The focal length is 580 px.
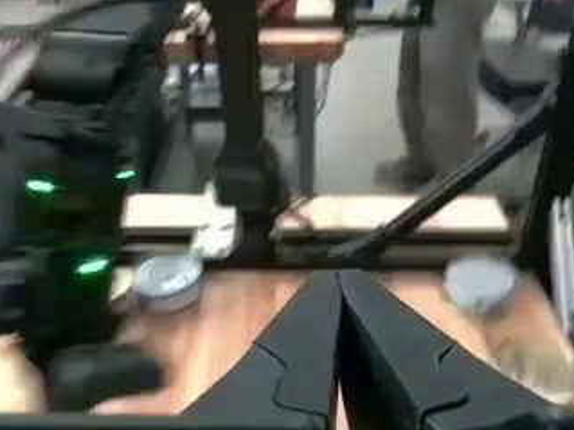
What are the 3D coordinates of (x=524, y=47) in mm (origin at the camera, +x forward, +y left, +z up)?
(2423, -1000, 705)

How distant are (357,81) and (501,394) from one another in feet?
11.974

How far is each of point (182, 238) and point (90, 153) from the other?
1.626 feet

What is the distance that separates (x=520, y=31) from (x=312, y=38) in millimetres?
1329

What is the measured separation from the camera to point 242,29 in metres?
0.564

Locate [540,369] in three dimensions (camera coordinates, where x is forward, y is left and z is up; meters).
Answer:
(0.626, -0.272, -0.166)

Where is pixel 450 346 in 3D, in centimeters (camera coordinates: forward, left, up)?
(7.4, -2.1, -1.7)

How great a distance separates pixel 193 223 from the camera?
85.3 cm

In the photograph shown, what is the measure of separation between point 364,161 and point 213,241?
6.646ft

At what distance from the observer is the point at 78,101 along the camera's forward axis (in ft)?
1.155

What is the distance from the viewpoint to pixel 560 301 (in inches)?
26.96

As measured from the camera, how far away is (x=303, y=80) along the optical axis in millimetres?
1960

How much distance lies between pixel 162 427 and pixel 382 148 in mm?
2870

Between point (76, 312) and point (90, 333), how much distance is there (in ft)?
0.059

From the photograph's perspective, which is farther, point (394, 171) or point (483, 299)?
point (394, 171)

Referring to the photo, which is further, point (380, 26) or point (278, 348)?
point (380, 26)

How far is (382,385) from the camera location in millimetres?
73

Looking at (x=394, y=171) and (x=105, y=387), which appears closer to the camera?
(x=105, y=387)

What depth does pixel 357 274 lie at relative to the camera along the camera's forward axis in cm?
10.3

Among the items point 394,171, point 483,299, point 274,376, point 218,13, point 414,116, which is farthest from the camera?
point 394,171

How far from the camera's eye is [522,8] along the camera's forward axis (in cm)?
287.3

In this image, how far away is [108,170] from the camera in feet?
1.124

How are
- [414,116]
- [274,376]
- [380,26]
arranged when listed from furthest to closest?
[414,116]
[380,26]
[274,376]
